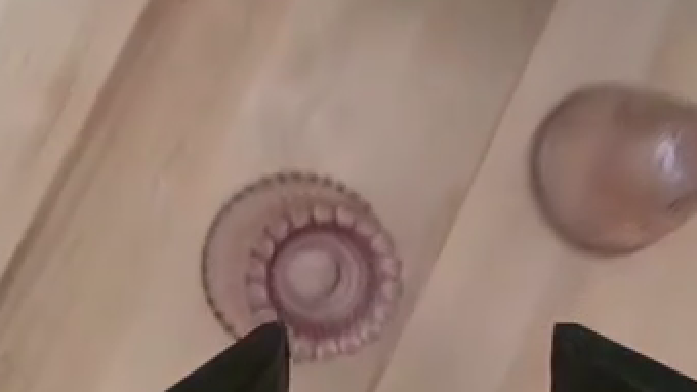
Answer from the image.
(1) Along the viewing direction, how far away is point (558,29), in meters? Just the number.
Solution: 0.274
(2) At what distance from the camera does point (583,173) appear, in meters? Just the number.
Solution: 0.263
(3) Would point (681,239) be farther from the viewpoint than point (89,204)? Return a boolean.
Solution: true
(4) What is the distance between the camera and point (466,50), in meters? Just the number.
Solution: 0.267
